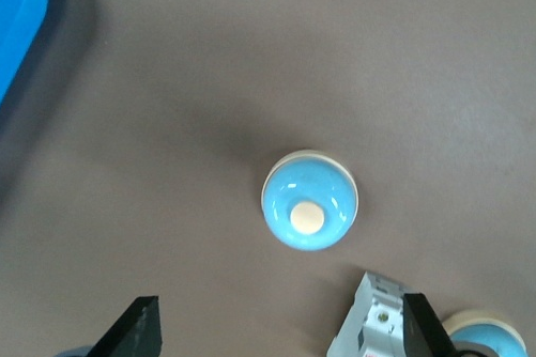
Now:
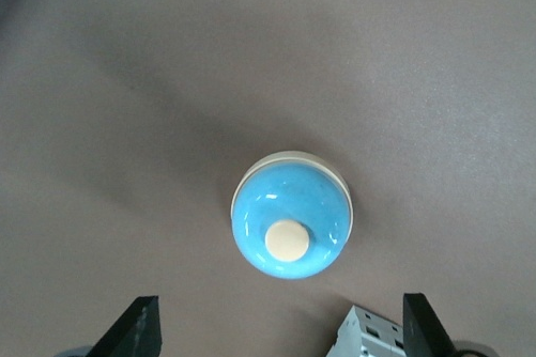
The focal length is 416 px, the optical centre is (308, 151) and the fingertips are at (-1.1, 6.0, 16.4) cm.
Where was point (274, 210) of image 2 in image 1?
[295, 195]
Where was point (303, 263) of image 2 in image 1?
[321, 236]
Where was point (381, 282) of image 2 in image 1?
[386, 250]
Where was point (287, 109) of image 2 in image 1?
[299, 117]
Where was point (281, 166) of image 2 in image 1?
[299, 161]
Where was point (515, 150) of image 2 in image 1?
[484, 134]
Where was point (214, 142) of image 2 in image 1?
[244, 147]
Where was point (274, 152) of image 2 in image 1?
[292, 151]
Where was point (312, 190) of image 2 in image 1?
[324, 179]
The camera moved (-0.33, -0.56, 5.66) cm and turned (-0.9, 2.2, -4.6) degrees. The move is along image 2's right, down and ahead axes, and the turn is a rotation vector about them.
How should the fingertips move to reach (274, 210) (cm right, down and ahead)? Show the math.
Same point in image 1: (295, 195)
Lens distortion: small
Corrected for the turn = (295, 195) rotated by (0.9, -2.2, 4.6) degrees = (276, 187)
Parallax in y = 187 - 210 = -23 px
Pixels from centre = 187 - 151 = 36 px
Depth = (focal length * move down - pixels from centre * move ahead) / parallax = (416 * (-0.56) - 36 * 5.66) / (-23) = (-232.96 - 203.76) / (-23) = -436.72 / (-23) = 19.0 cm
Right of the camera = (x - centre x) * depth / focal length = (274 - 308) * 19.0 / 416 = -1.6 cm
Down from the camera = (y - centre y) * depth / focal length = (210 - 151) * 19.0 / 416 = 2.7 cm
Offset = (right, down, depth) - fingertips = (-1.6, 2.7, 19.0) - (-1.1, 6.0, 16.4) = (-0.5, -3.3, 2.6) cm
Between the fingers? no
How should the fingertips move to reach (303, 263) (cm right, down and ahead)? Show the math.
Same point in image 1: (321, 236)
Lens distortion: small
Corrected for the turn = (321, 236) rotated by (0.9, -2.2, 4.6) degrees = (298, 229)
Parallax in y = 229 - 263 = -34 px
Pixels from centre = 229 - 151 = 78 px
Depth = (focal length * move down - pixels from centre * move ahead) / parallax = (416 * (-0.56) - 78 * 5.66) / (-34) = (-232.96 - 441.48) / (-34) = -674.44 / (-34) = 19.8 cm
Right of the camera = (x - centre x) * depth / focal length = (303 - 308) * 19.8 / 416 = -0.2 cm
Down from the camera = (y - centre y) * depth / focal length = (263 - 151) * 19.8 / 416 = 5.3 cm
Offset = (right, down, depth) - fingertips = (-0.2, 5.3, 19.8) - (-1.1, 6.0, 16.4) = (0.9, -0.7, 3.4) cm
Between the fingers? no
